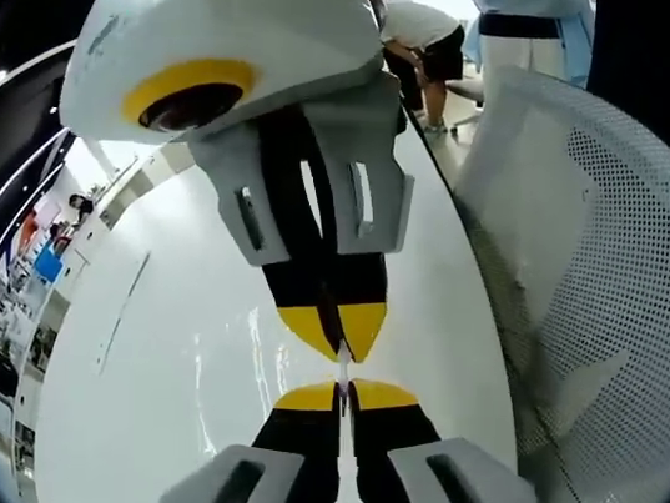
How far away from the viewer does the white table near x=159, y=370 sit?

~257 millimeters

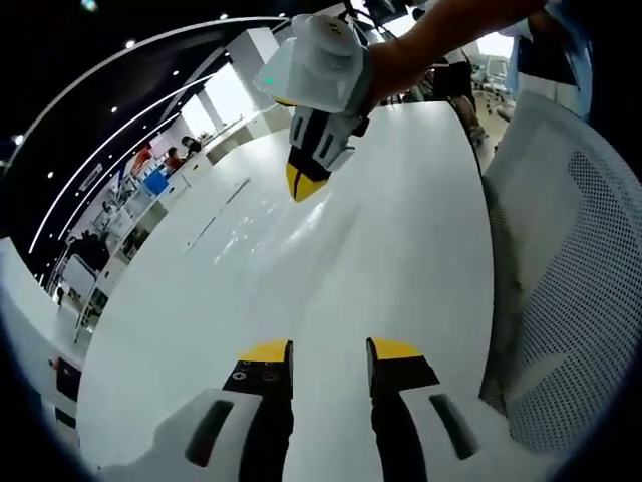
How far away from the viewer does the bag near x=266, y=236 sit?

~347 millimeters

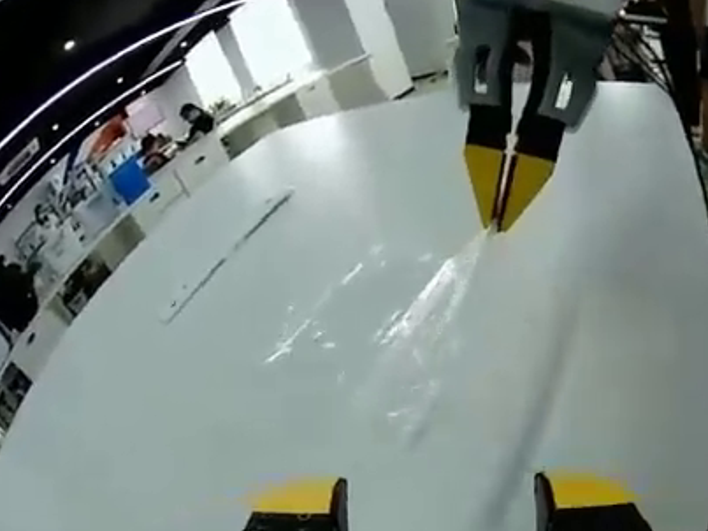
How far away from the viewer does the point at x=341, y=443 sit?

~220 millimeters

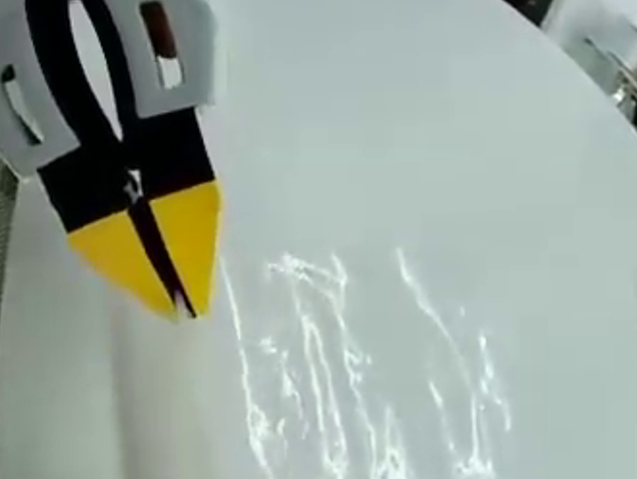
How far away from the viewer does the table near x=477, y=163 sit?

~361 millimeters

